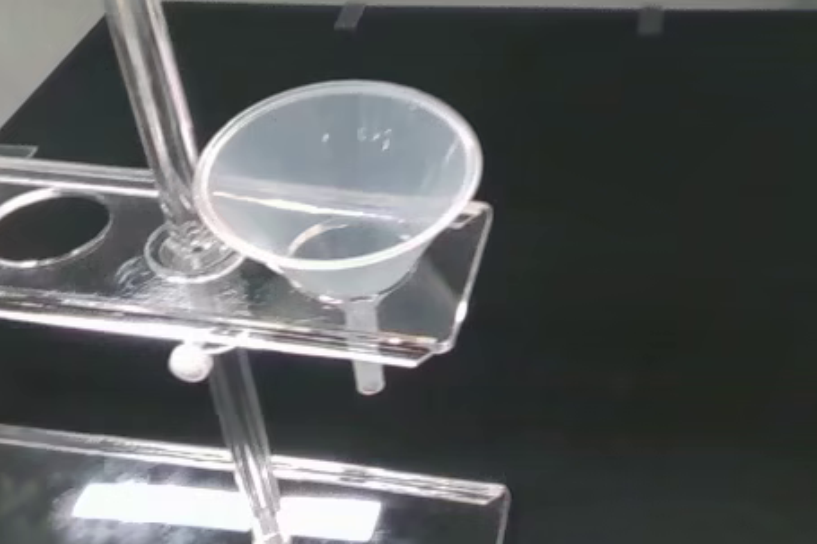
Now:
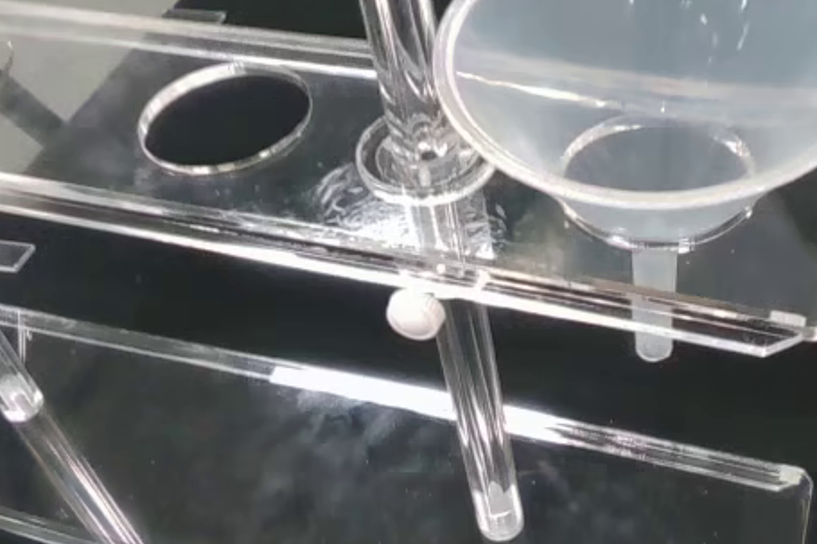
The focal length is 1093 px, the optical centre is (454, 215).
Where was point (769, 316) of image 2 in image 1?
[416, 340]
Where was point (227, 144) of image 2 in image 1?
[48, 245]
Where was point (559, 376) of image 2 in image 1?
[322, 431]
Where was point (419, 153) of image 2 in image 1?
[191, 248]
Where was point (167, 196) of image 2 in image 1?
[3, 283]
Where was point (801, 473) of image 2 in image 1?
[503, 488]
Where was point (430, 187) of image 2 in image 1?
[199, 270]
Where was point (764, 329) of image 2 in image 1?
[413, 348]
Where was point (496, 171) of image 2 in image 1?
[244, 257]
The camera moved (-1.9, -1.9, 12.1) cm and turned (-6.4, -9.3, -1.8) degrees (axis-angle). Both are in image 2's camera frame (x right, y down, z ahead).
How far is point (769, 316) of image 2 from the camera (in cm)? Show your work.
In image 1: (416, 340)
Lens distortion: small
Without the rotation = (416, 340) rotated by (6.4, 9.3, 1.8) degrees = (592, 219)
Parallax in x = 592 - 769 = -177 px
Pixels from centre = 592 - 454 = 138 px
Depth = (focal length × move right - pixels from centre × move ahead) / parallax = (1093 × (-1.9) - 138 × 12.1) / (-177) = (-2076.7 - 1669.8) / (-177) = -3746.5 / (-177) = 21.2 cm
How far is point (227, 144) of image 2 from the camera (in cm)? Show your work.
In image 1: (48, 245)
Lens distortion: small
Without the rotation = (48, 245) rotated by (6.4, 9.3, 1.8) degrees = (240, 114)
Parallax in y = 114 - 144 = -30 px
Pixels from centre = 114 - 215 = -101 px
Depth = (focal length × move down - pixels from centre × move ahead) / parallax = (1093 × (-1.9) - (-101) × 12.1) / (-30) = (-2076.7 - (-1222.1)) / (-30) = -854.6 / (-30) = 28.5 cm
